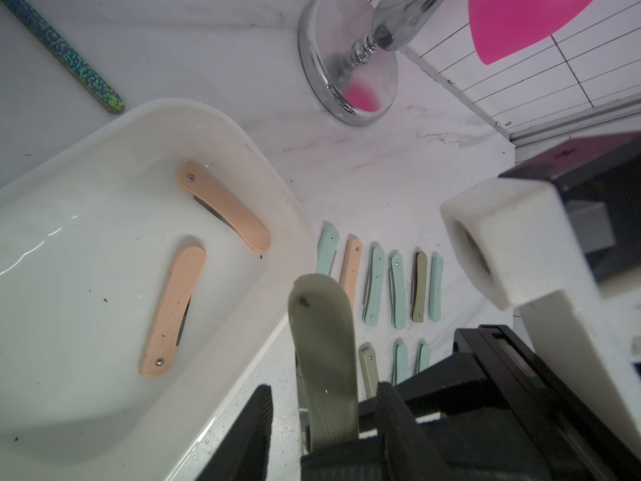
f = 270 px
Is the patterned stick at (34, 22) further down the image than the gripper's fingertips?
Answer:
No.
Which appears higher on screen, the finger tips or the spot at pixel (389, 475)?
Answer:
The finger tips.
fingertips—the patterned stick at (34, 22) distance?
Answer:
27.0 cm.
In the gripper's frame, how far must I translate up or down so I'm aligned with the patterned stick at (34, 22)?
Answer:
12.7 cm up.
